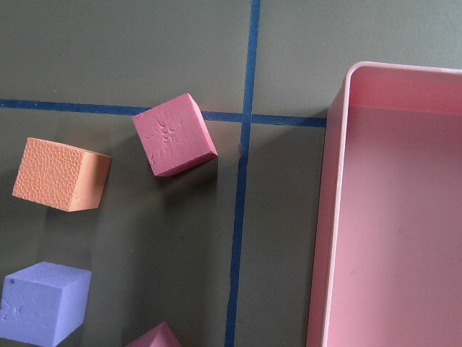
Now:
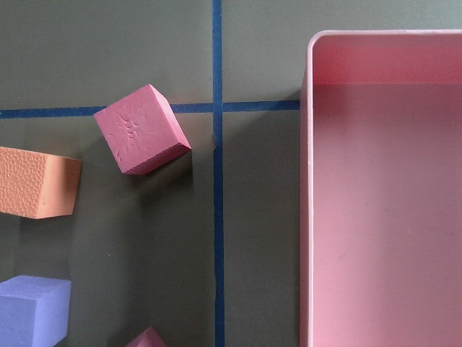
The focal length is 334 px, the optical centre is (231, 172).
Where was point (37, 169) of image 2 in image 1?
[73, 164]
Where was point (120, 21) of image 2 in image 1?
[159, 26]
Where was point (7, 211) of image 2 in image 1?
[41, 202]
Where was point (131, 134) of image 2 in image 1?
[166, 139]
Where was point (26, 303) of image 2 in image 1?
[52, 290]
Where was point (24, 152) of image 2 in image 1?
[62, 147]
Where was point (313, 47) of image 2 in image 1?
[352, 74]
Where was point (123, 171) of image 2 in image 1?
[155, 174]
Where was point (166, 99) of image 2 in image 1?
[198, 106]
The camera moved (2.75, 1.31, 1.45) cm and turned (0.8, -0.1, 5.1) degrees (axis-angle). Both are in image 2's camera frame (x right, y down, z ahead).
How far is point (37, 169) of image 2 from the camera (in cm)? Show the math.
Same point in image 1: (73, 164)
Lens distortion: small
Without the rotation = (73, 164) rotated by (-0.8, 0.1, -5.1) degrees = (74, 183)
Parallax in x = 74 - 37 = 37 px
Pixels from centre = 74 - 231 = -157 px
Depth = (focal length × move right - pixels from centre × move ahead) / parallax = (334 × 2.75 - (-157) × 1.45) / 37 = (918.5 - (-227.65)) / 37 = 1146.15 / 37 = 31.0 cm
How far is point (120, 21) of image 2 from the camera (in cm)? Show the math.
Same point in image 1: (159, 26)
Lens distortion: small
Without the rotation = (159, 26) rotated by (-0.8, 0.1, -5.1) degrees = (148, 38)
Parallax in x = 148 - 120 = 28 px
Pixels from centre = 148 - 231 = -83 px
Depth = (focal length × move right - pixels from centre × move ahead) / parallax = (334 × 2.75 - (-83) × 1.45) / 28 = (918.5 - (-120.35)) / 28 = 1038.85 / 28 = 37.1 cm
